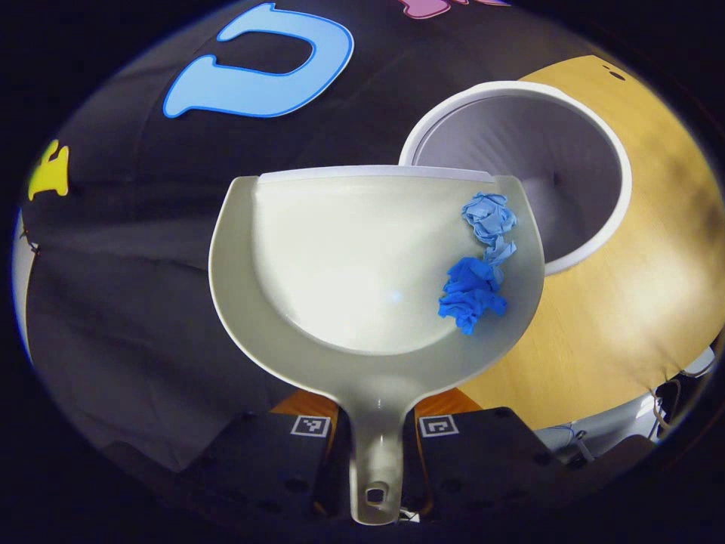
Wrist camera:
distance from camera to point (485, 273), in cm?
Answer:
14.3 cm
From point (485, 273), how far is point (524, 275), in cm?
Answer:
2.7 cm
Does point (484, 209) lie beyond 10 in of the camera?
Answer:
No
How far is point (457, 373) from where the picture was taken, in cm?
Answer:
11.9 cm
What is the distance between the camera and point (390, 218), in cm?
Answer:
15.9 cm
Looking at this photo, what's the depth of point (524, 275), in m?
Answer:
0.131 m
